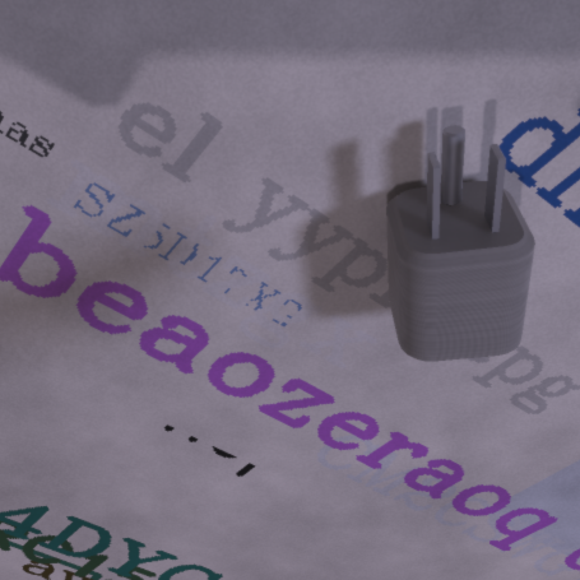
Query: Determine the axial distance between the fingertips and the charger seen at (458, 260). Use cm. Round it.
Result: Something like 6 centimetres.
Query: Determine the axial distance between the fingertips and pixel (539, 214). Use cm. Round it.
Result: Something like 9 centimetres.
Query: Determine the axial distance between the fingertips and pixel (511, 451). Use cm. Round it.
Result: Something like 10 centimetres.
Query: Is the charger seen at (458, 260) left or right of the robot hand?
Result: Right.
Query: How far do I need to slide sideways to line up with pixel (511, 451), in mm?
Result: For pixel (511, 451): 88 millimetres to the right.
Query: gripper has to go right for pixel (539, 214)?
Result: yes
